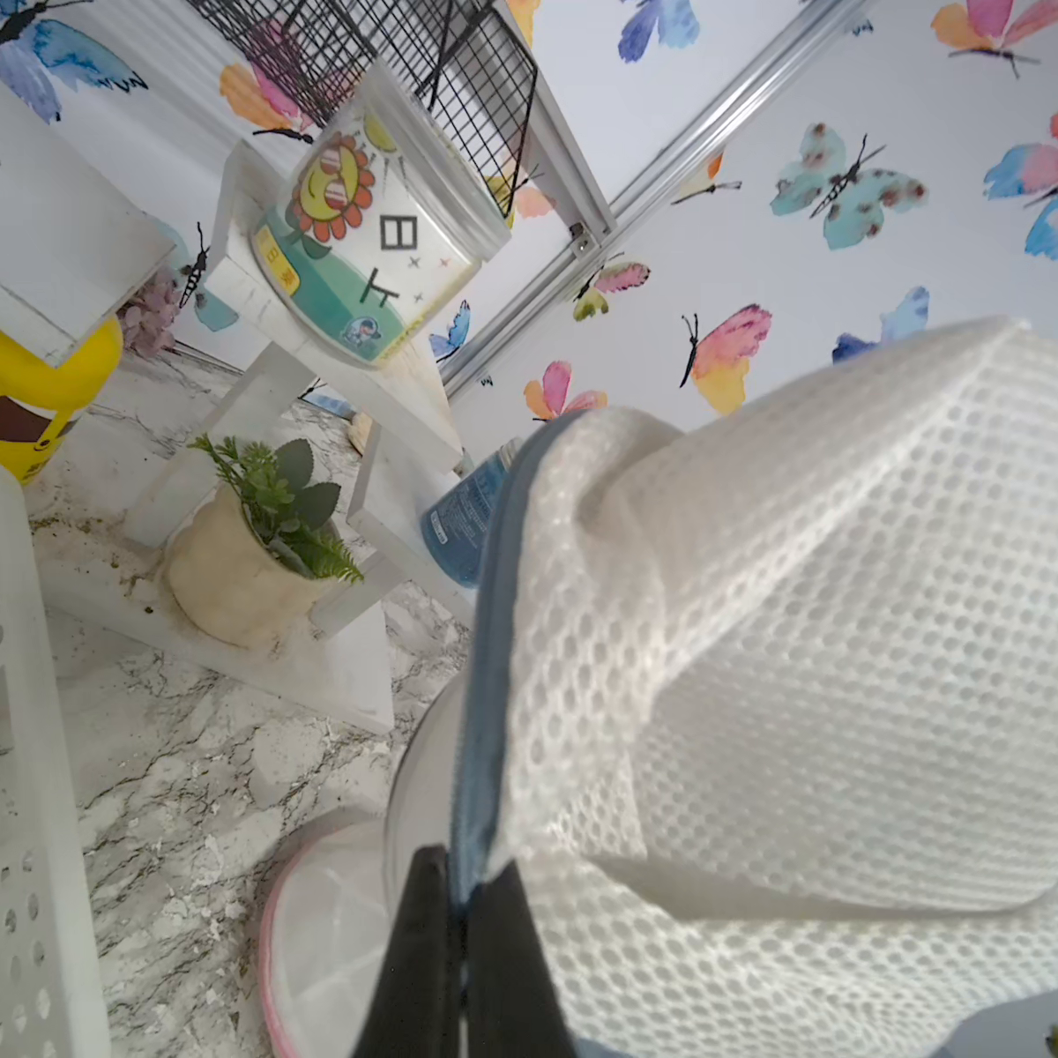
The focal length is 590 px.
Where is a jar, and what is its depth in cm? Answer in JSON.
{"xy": [384, 226], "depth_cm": 23.6}
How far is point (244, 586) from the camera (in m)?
0.381
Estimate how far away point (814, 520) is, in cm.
8.5
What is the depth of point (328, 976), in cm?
34.2
